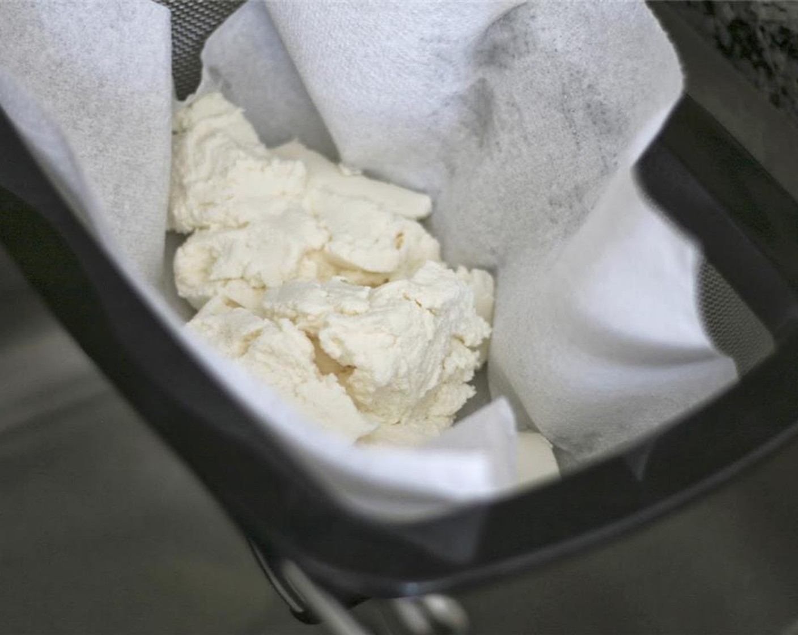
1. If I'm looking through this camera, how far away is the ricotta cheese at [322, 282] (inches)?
about 19.0in
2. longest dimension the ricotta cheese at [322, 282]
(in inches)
about 4.7in
